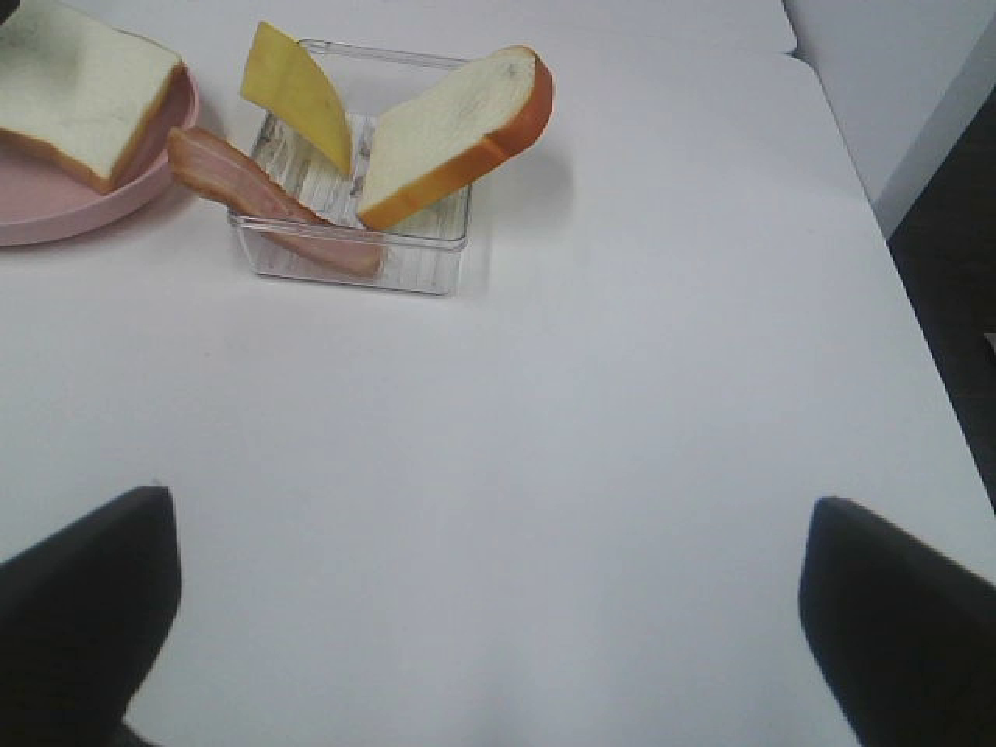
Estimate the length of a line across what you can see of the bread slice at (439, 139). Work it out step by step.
Actual span ≈ 13.0 cm
Edges: (363, 186), (550, 73)
Span in pixels = √((550 - 363)² + (186 - 73)²) = 218 px
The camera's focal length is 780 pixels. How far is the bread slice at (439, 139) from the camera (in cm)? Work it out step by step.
Distance from the camera = focal length × actual span / span in pixels = 780 × 13.0 / 218 = 46.5 cm
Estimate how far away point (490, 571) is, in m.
0.355
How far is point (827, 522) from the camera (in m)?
0.115
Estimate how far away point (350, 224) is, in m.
0.485
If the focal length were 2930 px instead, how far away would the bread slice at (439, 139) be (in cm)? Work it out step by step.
Distance from the camera = focal length × actual span / span in pixels = 2930 × 13.0 / 218 = 174.7 cm
